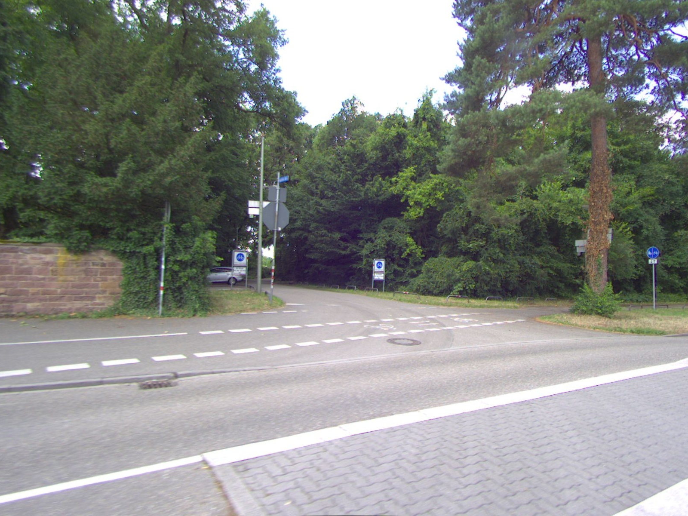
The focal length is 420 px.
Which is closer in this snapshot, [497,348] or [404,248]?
[497,348]

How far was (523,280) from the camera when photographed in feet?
84.1

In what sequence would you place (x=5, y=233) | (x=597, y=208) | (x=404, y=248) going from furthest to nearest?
(x=404, y=248) → (x=597, y=208) → (x=5, y=233)

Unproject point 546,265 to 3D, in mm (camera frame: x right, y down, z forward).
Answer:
(13135, 472, 27165)

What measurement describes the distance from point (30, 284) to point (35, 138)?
324 centimetres

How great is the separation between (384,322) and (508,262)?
14946mm

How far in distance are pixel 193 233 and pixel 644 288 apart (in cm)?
3545

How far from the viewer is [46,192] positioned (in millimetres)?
9987

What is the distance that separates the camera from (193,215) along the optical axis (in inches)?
462

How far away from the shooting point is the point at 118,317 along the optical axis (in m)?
10.1

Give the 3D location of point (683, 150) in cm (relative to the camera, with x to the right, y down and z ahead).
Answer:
(1048, -320, 1289)

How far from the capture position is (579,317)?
48.2 feet

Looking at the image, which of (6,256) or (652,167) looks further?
(652,167)

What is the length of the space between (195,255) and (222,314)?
172 cm

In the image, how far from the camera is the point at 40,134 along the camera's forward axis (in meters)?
10.00

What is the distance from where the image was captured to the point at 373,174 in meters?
31.6

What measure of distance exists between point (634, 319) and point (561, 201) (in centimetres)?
1436

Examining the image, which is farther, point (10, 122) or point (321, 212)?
point (321, 212)

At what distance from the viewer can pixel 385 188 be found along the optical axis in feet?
93.8

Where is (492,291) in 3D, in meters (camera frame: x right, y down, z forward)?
(8.84, 1.92, 24.90)

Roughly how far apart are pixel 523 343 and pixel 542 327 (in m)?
4.00

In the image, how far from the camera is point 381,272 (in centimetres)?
2370

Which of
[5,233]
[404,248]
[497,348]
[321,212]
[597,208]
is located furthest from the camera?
[321,212]
